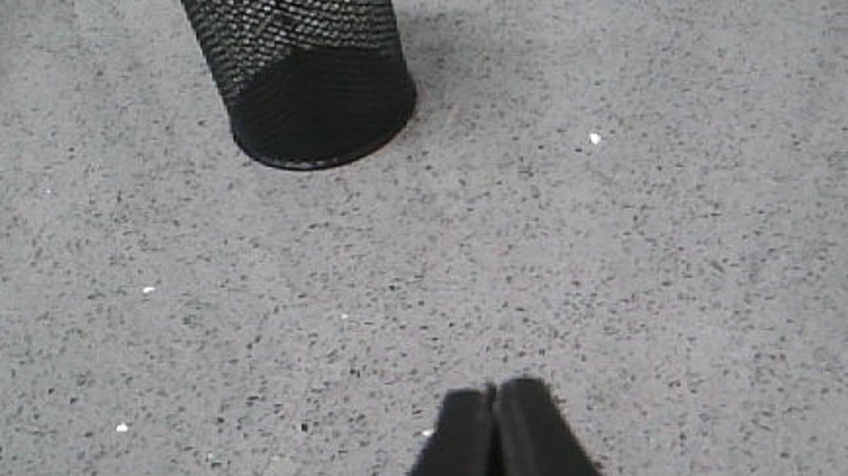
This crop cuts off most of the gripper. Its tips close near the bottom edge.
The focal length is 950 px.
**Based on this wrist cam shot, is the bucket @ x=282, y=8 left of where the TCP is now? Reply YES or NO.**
YES.

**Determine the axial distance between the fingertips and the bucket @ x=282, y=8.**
23.9 cm more.

